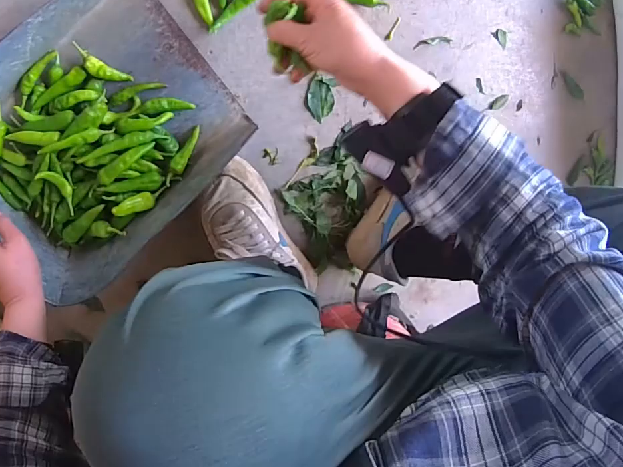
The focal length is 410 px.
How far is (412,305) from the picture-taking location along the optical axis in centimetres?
72.2

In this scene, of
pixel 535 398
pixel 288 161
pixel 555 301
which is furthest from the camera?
pixel 288 161

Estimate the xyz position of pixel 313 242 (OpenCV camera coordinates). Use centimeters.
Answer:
(0.3, 1.3, 59.4)

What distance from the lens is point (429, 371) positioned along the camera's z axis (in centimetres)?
31.2

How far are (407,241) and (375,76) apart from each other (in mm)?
279

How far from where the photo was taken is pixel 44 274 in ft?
1.341

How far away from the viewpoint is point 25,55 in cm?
33.7

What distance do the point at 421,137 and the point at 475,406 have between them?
0.201 meters

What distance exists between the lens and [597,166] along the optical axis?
2.372ft

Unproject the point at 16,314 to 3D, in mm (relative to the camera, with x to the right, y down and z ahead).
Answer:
(-289, 84, 319)

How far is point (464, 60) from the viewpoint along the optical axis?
53.5 cm

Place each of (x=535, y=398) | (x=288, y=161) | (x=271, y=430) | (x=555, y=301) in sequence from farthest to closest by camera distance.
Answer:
(x=288, y=161), (x=555, y=301), (x=535, y=398), (x=271, y=430)

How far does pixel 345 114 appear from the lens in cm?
52.1

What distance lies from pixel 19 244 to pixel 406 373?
0.377m

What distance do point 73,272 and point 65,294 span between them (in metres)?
0.048

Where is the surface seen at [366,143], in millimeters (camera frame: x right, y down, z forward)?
(45, -73, 327)

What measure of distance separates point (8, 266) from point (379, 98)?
38.8cm

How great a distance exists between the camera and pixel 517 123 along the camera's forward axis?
60.8 centimetres

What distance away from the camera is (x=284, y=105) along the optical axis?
0.493m

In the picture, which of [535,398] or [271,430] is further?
[535,398]

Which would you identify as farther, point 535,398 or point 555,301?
point 555,301

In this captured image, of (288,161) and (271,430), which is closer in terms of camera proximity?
(271,430)

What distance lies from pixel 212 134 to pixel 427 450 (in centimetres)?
42.1
